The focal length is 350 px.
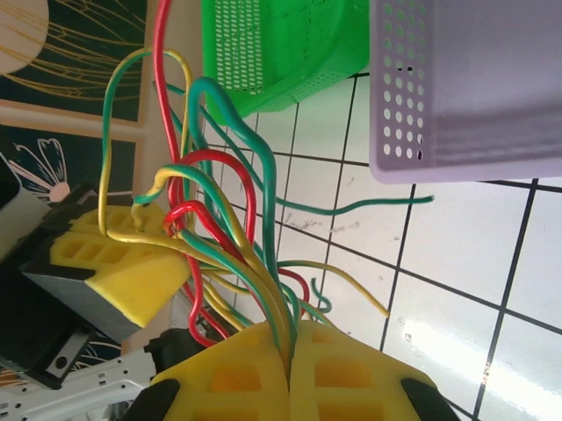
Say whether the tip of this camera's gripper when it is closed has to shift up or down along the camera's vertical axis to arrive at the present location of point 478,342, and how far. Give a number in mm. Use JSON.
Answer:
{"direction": "down", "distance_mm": 75}

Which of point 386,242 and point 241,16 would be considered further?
point 241,16

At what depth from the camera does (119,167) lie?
721 mm

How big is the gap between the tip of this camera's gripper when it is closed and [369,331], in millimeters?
320

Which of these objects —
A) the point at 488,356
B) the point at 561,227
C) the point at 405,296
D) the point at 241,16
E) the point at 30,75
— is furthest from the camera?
the point at 30,75

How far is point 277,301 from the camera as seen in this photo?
8.5cm

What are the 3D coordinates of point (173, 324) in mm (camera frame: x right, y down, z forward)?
(-261, 267, 839)

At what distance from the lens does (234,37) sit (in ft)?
1.67

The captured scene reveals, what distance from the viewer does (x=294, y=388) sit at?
0.06m

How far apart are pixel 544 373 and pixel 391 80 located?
0.837ft

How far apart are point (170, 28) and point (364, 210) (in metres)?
0.60

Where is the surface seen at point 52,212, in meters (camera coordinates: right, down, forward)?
(-0.123, -0.001, 0.185)

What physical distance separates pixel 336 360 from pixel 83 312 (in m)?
0.14

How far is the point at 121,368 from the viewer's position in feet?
1.55

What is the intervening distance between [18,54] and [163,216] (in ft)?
2.12

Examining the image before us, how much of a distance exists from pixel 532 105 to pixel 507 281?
0.14 m

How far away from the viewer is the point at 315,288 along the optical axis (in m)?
0.45

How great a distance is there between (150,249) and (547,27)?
1.029 feet

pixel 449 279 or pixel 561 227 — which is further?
pixel 449 279

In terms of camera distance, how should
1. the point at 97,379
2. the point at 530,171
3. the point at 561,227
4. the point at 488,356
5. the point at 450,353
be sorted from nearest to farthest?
the point at 530,171
the point at 561,227
the point at 488,356
the point at 450,353
the point at 97,379

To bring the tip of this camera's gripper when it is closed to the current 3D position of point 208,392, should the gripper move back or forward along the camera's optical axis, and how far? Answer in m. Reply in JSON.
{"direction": "back", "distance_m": 0.033}

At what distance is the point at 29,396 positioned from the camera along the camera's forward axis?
0.42 metres

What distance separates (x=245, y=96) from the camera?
1.659 feet

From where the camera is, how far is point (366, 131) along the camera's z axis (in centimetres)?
38.8

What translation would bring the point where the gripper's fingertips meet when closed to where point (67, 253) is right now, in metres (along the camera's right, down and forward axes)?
(-0.099, -0.016, 0.063)

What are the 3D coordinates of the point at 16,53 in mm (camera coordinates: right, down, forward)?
(-454, -275, 590)

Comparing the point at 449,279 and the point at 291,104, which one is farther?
the point at 291,104
